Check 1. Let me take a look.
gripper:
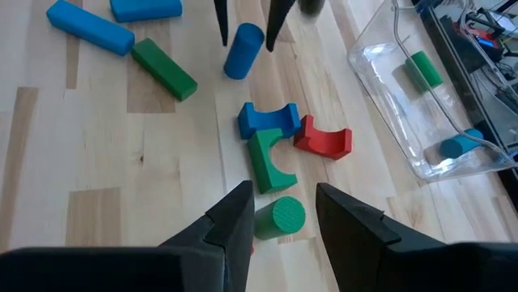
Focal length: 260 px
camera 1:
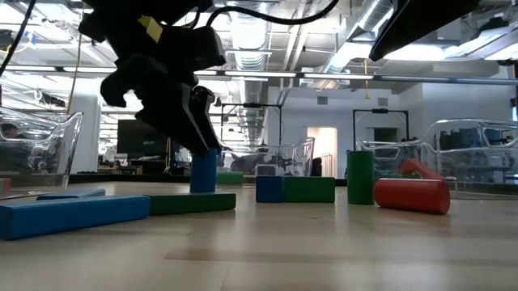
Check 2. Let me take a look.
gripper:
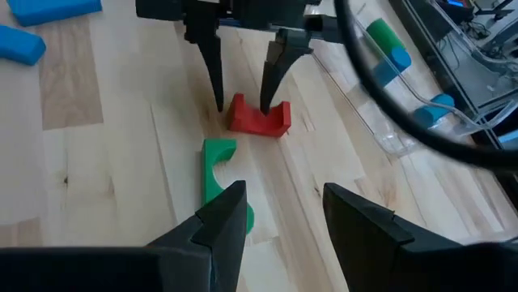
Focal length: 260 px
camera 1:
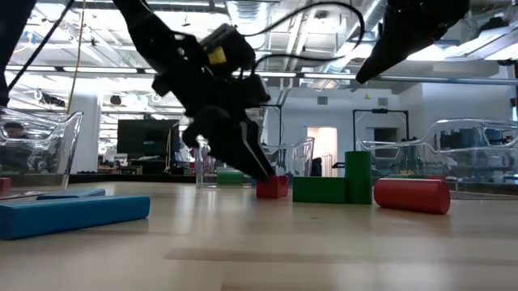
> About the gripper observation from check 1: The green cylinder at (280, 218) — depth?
Close to 8.1 in.
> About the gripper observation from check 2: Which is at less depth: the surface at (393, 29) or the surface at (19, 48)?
Closer: the surface at (19, 48)
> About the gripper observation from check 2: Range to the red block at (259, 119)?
Roughly 10.9 in from the viewpoint.
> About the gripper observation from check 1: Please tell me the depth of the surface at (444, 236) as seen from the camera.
13.2 in from the camera.
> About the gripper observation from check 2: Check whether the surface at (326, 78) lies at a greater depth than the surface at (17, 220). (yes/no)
Yes
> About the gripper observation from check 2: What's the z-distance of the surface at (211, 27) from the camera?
It's roughly 8.4 in from the lens.
